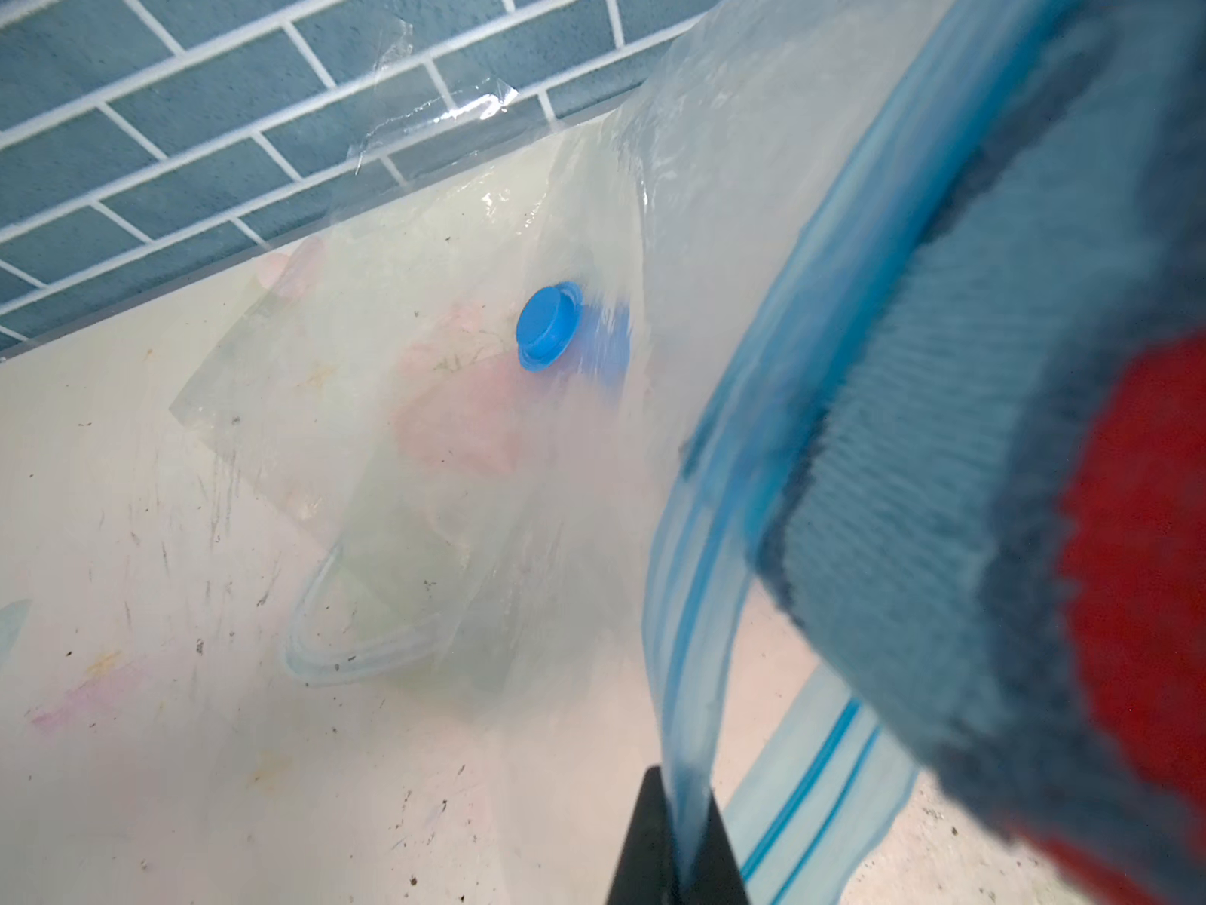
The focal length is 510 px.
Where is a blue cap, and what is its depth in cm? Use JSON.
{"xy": [547, 325], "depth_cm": 29.0}
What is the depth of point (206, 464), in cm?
32.2
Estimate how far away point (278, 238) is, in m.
0.37
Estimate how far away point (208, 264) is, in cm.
37.0
